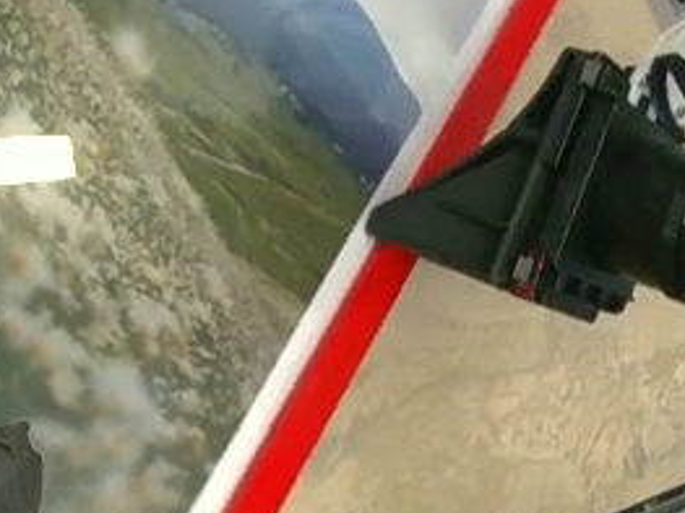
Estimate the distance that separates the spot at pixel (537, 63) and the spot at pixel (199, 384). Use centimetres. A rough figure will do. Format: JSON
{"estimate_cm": 26}
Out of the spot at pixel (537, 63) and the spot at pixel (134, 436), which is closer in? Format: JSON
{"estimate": "spot at pixel (134, 436)"}
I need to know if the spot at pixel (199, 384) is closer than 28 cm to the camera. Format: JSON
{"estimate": false}
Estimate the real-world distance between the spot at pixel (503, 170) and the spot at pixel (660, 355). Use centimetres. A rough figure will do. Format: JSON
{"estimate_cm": 25}
